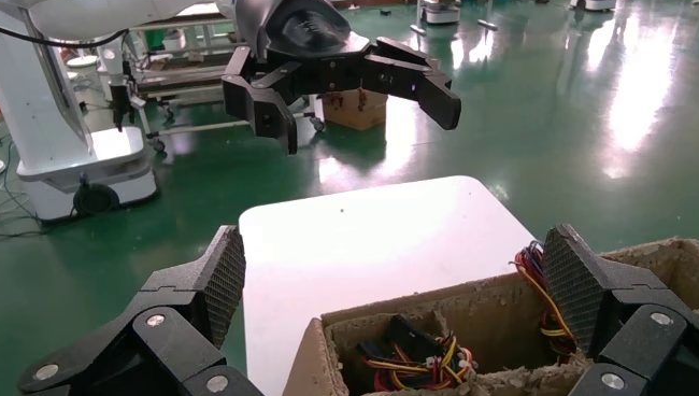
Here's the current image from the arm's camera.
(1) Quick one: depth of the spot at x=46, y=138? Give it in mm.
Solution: 1761 millimetres
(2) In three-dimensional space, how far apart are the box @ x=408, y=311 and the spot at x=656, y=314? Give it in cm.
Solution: 32.6 centimetres
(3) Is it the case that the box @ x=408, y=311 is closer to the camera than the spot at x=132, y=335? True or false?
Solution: false
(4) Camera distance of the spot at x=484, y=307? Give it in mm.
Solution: 438 millimetres
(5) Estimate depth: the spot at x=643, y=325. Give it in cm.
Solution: 9.4 centimetres
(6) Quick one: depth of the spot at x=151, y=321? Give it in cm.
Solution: 10.0 centimetres
